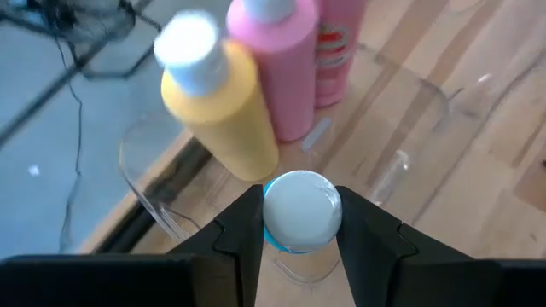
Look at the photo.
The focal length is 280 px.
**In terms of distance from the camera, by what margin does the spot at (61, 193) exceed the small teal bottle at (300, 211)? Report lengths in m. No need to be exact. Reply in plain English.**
In this image, the spot at (61, 193) is behind the small teal bottle at (300, 211) by roughly 1.14 metres.

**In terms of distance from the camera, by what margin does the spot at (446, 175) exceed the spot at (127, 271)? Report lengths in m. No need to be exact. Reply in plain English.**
In this image, the spot at (446, 175) is behind the spot at (127, 271) by roughly 0.21 metres.

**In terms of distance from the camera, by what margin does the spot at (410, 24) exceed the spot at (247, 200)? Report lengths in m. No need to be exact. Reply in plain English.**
In this image, the spot at (410, 24) is behind the spot at (247, 200) by roughly 0.20 metres.

